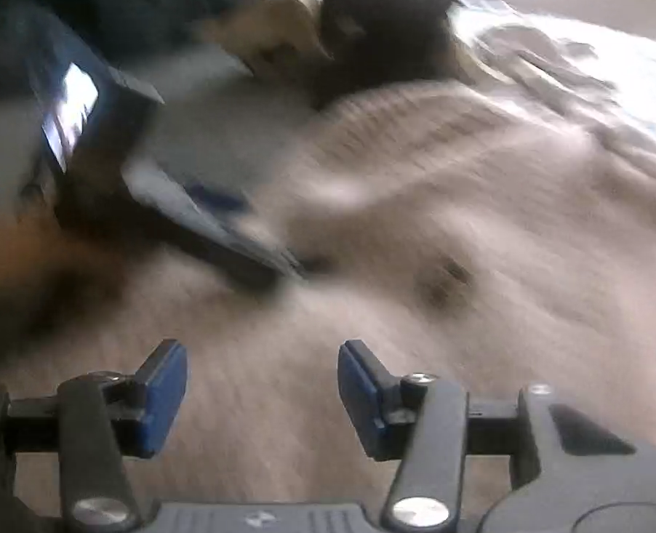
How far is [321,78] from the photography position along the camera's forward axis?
63.0 centimetres

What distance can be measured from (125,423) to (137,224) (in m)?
0.19

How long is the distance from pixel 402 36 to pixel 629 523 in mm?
636

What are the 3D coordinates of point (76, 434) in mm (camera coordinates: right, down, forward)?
(-38, 26, 75)

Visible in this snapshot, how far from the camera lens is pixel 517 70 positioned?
2.190 feet

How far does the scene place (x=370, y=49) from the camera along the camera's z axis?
0.62 m

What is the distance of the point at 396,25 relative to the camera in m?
0.61

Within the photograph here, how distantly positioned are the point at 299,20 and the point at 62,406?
0.60 m

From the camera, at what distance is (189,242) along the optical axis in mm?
270

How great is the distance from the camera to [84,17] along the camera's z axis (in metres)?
0.75

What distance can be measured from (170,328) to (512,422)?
19.8 centimetres

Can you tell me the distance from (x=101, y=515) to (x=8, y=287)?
25.2 centimetres

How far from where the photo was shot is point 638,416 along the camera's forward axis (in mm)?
207

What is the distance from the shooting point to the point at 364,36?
0.61 metres

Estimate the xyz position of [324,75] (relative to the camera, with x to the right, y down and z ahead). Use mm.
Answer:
(0, -231, 628)

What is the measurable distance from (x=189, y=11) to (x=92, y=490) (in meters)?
0.88

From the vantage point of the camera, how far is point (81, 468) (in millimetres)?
66

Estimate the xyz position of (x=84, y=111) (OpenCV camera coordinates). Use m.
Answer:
(-0.120, -0.078, 0.243)
